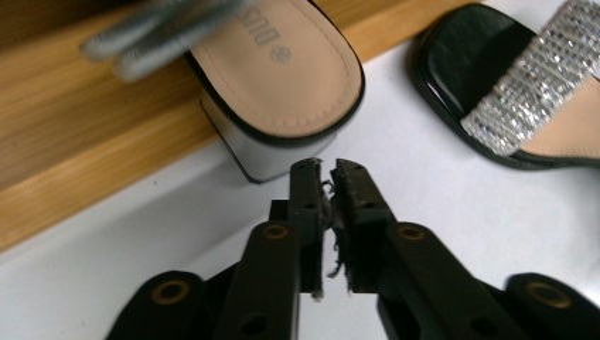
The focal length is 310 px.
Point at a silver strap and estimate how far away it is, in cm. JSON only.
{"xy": [556, 63], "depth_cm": 15.0}
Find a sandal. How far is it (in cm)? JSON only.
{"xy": [524, 116], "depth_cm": 15.3}
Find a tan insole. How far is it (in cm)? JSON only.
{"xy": [278, 61], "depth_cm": 10.1}
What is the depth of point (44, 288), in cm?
12.8
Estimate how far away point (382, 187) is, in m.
0.169
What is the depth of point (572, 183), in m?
0.197
